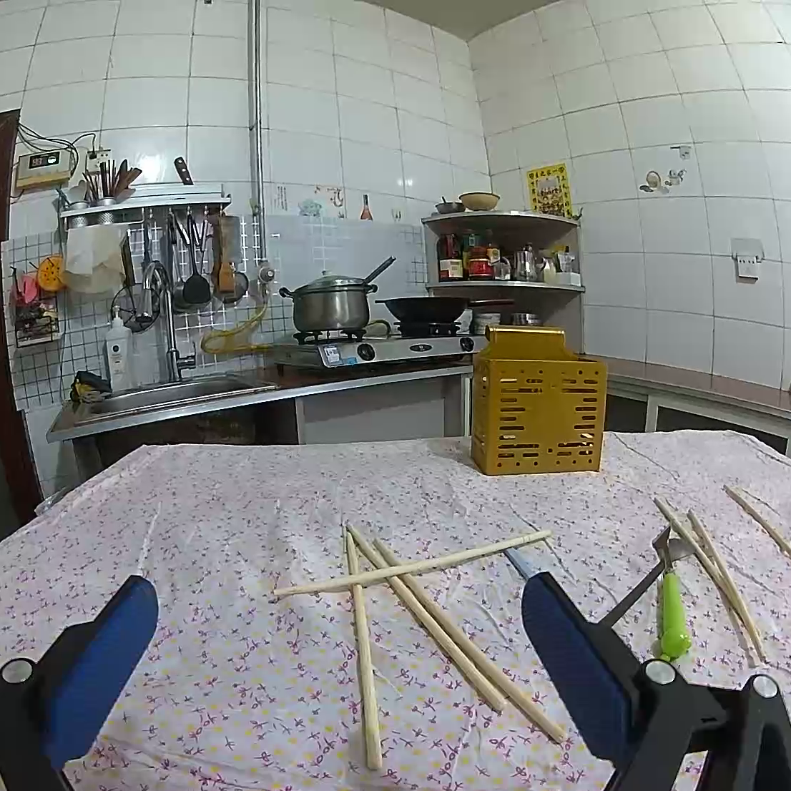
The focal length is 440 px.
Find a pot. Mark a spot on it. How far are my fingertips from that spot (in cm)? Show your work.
Where the fingertips would meet: pixel (335, 572), depth ≈ 13.1 cm
Pot: pixel (327, 305), depth ≈ 129.3 cm
Ahead = object depth − fingertip depth = 129.3 − 13.1 = 116.2 cm
Right of the fingertips ≈ -2.8 cm
Down from the fingertips ≈ -49.8 cm
Total distance = √(ahead² + right² + down²) = √(116.2² + (-2.8)² + (-49.8)²) = 126.5 cm
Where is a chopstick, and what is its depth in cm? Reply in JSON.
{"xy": [386, 573], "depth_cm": 28.9}
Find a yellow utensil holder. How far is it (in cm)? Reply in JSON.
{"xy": [537, 395], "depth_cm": 44.8}
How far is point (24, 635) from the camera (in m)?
0.226
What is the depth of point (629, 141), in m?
1.232
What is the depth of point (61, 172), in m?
1.045
